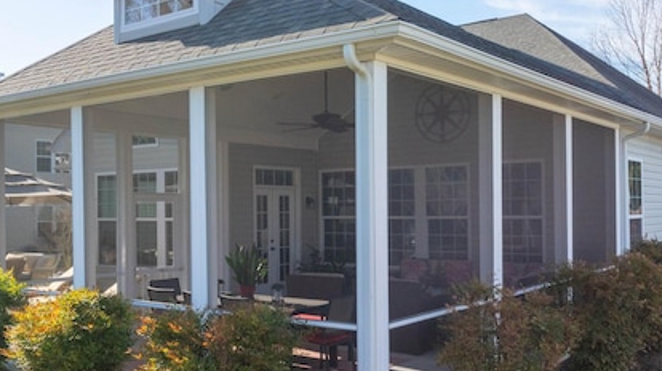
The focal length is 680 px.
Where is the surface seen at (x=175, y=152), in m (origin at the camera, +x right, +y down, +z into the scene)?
(-2.56, -0.54, 10.97)

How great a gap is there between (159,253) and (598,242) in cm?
669

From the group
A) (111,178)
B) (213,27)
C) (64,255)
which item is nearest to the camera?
(213,27)

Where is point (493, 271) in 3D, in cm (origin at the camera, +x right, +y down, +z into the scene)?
(143, 76, 610)

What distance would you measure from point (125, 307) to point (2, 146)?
128 inches

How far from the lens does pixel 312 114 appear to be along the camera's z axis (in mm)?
10993

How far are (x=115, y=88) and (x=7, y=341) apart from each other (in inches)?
100

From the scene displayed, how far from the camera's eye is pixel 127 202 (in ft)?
28.7

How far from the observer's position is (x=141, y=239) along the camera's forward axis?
11.1 m

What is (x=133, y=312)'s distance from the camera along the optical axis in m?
5.47

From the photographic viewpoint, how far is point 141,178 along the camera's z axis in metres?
11.4

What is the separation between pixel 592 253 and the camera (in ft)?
32.7

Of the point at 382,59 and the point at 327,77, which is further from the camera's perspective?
the point at 327,77

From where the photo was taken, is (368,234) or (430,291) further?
(430,291)

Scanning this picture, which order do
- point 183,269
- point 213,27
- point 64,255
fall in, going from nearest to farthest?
point 213,27 → point 183,269 → point 64,255

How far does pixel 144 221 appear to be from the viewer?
11.1 meters

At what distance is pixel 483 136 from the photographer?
6295 mm

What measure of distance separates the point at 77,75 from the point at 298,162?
5.56 meters

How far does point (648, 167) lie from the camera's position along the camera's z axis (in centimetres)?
1133

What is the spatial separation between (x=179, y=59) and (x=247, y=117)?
454cm

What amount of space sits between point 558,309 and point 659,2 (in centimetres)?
2910

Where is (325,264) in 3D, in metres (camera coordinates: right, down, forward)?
(-0.10, 1.35, 11.57)

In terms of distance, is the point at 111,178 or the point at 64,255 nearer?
the point at 111,178
